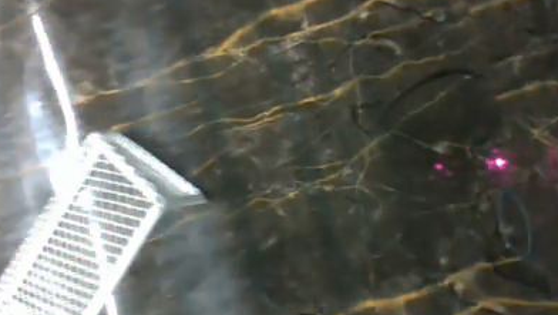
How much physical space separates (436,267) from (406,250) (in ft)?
0.067

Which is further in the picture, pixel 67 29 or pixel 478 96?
pixel 478 96

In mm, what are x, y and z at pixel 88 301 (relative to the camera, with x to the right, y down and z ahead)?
(-94, 72, 315)

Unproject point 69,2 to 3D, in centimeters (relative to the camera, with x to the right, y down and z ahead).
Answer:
(-10.6, -7.9, 31.7)

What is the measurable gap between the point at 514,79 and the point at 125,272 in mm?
246

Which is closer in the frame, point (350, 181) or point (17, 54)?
point (17, 54)

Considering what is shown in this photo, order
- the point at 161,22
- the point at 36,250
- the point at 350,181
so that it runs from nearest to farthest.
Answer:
the point at 36,250
the point at 161,22
the point at 350,181

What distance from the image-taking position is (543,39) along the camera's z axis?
0.392 metres

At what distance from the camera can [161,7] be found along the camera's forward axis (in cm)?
33.0

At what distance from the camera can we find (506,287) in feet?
1.251

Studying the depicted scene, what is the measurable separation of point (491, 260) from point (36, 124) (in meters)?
0.261

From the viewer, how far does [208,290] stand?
33.3 cm

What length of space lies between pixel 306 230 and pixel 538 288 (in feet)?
0.471

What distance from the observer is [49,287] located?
30.9cm

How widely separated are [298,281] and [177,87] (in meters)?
0.121

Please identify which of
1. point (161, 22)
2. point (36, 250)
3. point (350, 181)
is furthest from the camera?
point (350, 181)

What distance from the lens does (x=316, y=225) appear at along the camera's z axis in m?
0.351

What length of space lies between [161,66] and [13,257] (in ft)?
0.395

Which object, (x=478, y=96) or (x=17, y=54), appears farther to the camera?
(x=478, y=96)

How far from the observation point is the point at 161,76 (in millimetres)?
329

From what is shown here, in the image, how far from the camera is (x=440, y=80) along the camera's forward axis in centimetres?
37.3

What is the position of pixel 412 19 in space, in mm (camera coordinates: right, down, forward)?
(75, -78, 369)

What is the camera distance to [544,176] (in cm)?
39.0
